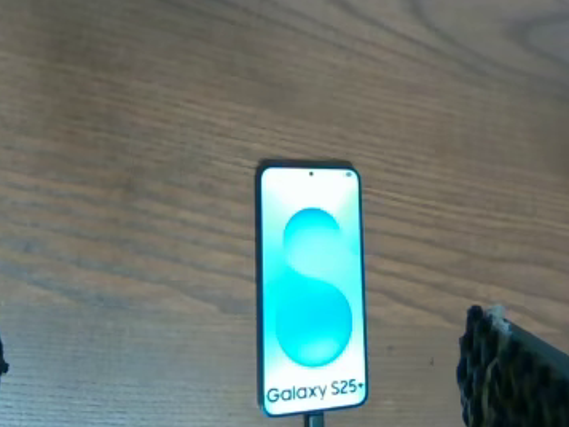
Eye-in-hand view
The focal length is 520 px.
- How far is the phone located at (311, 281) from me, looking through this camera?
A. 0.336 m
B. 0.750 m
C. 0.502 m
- A.
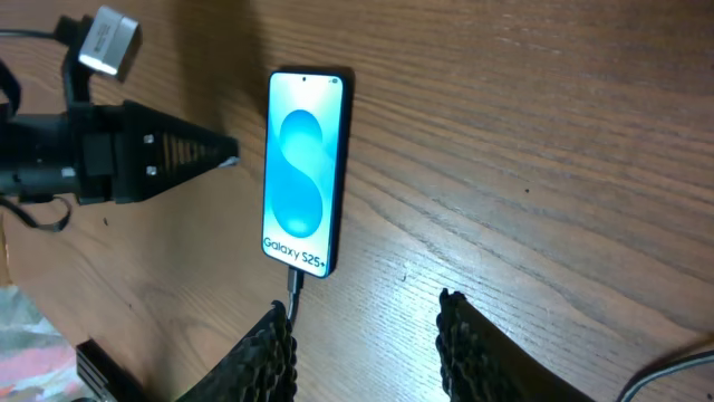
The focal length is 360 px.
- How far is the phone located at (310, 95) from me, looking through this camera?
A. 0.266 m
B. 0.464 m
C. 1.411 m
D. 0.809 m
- A.
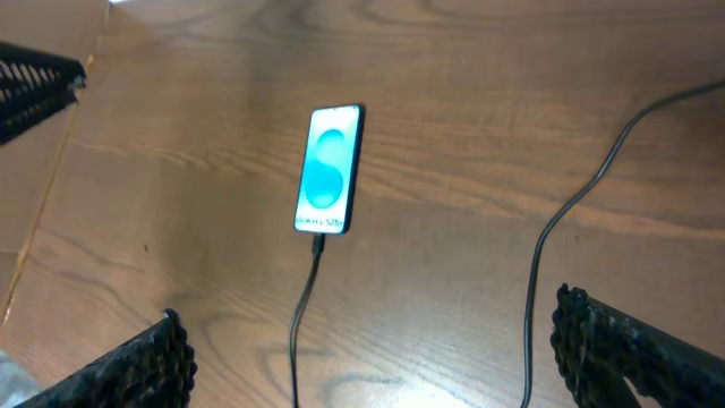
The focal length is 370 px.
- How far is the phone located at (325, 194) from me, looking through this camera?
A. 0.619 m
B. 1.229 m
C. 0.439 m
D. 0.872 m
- C.
